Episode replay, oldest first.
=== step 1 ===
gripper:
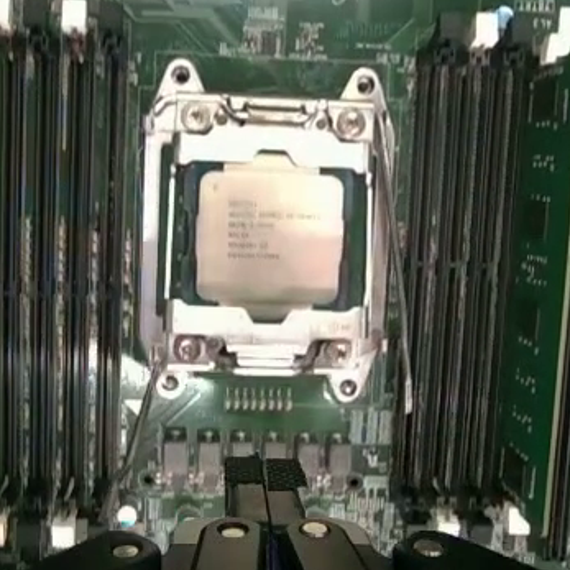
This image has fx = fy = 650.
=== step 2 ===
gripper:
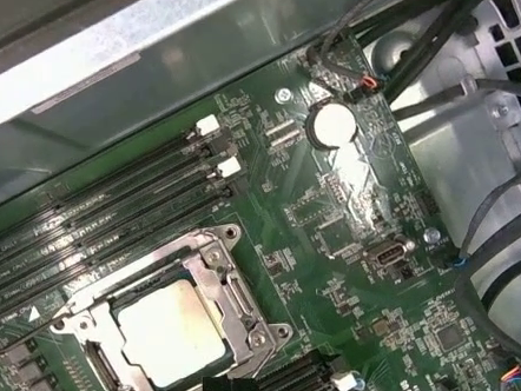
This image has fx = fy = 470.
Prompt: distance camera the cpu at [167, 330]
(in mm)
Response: 223mm or so.

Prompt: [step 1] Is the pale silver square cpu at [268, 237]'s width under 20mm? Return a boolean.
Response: False

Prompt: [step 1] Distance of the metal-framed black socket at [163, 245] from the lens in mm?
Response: Roughly 199mm from the viewpoint.

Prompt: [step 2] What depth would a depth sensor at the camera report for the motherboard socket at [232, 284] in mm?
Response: I'd estimate 225mm.

